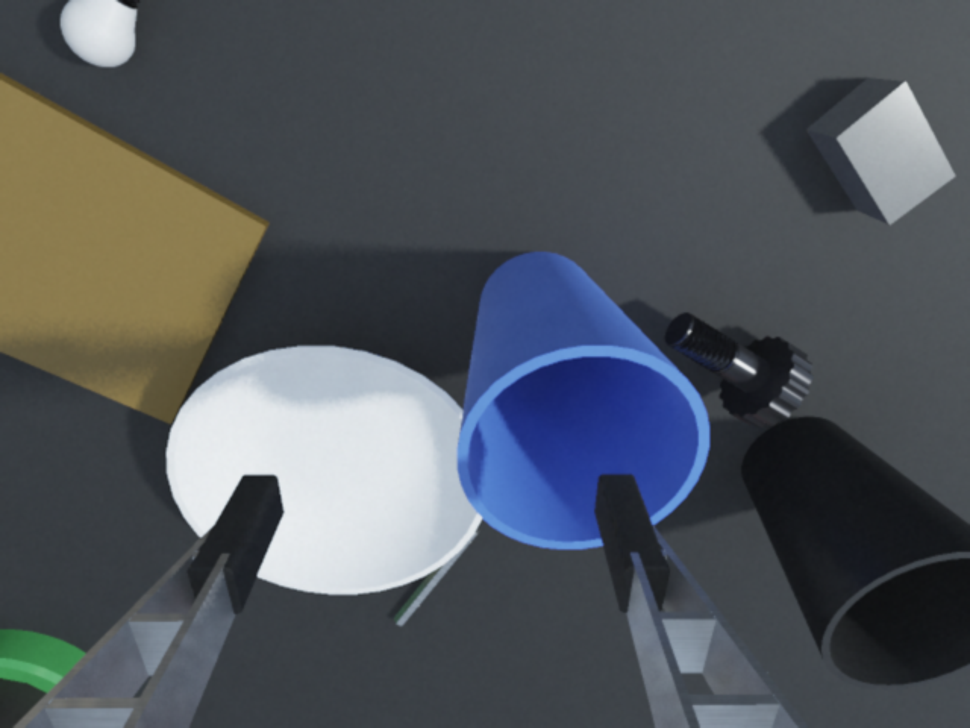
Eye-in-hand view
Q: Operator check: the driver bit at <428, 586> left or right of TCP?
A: left
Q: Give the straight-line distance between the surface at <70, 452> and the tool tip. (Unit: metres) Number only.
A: 0.220
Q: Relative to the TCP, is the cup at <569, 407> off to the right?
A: Yes.
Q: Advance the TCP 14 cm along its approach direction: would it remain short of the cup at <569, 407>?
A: No.
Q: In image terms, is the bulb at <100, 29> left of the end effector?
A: Yes.
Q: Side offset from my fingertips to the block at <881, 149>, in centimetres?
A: 15.2 to the right
